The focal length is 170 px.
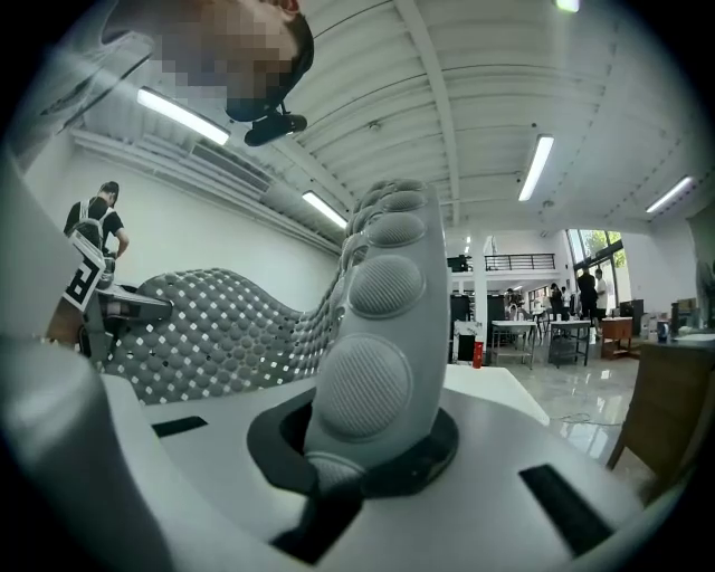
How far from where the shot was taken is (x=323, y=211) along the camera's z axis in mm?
2409

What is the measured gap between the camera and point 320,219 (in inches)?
124.52

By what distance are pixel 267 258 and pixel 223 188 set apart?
1.358 m

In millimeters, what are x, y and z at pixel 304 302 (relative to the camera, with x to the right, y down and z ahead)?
(-1187, 359, 3487)

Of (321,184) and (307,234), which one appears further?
(307,234)

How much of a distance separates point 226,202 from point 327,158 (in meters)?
1.641

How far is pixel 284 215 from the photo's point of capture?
2.909 meters

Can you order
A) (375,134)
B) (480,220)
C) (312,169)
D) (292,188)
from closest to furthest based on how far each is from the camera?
1. (375,134)
2. (312,169)
3. (292,188)
4. (480,220)

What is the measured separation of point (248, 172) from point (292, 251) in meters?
1.737

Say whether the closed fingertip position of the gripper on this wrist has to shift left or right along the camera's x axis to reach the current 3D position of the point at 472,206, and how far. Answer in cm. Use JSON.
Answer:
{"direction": "right", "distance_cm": 197.3}

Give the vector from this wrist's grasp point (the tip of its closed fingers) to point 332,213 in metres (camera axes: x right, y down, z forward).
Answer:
(-0.423, -1.163, 2.374)

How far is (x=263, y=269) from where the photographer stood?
2.679m

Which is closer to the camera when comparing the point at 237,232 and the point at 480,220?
the point at 237,232

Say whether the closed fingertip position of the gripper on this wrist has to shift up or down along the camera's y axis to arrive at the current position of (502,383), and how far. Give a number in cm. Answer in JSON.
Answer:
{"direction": "down", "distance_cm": 42.1}

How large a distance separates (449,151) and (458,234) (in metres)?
1.817

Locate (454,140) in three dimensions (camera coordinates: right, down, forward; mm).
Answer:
(969, -1499, 1282)

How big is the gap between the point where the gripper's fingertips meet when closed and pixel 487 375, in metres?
1.023

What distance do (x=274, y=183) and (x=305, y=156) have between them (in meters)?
0.733

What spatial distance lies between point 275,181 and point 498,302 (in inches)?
165.14

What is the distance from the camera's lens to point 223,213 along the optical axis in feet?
6.701

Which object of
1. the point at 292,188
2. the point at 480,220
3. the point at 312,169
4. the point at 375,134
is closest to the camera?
the point at 375,134

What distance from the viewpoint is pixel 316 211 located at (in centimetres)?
288.7

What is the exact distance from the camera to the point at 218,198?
6.111 feet

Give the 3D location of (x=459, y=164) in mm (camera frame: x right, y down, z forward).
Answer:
(1278, -1550, 1706)

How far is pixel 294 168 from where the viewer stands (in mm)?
1898

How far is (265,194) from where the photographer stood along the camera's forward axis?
89.01 inches
